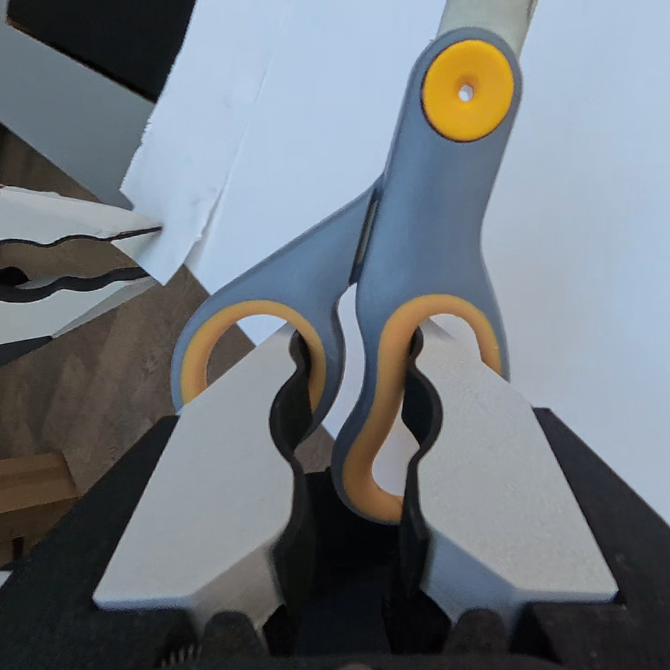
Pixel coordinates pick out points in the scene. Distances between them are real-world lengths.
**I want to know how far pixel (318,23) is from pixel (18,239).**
Roughly 15.8 cm.

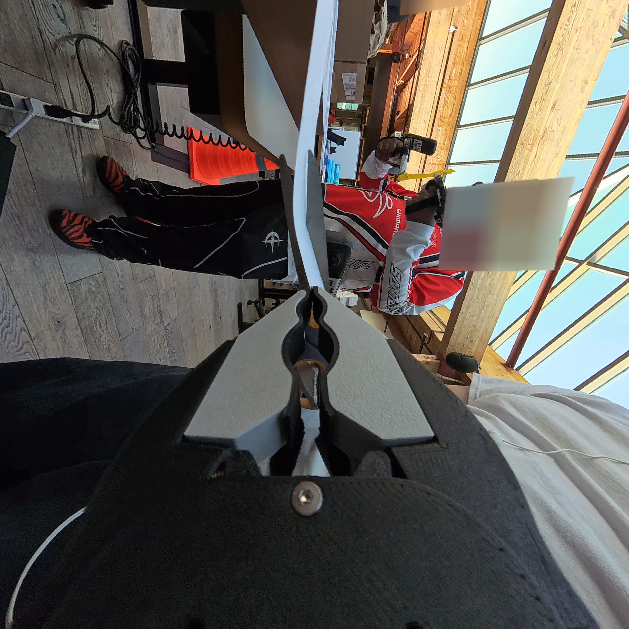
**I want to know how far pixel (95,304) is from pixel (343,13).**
Roughly 121.8 cm.

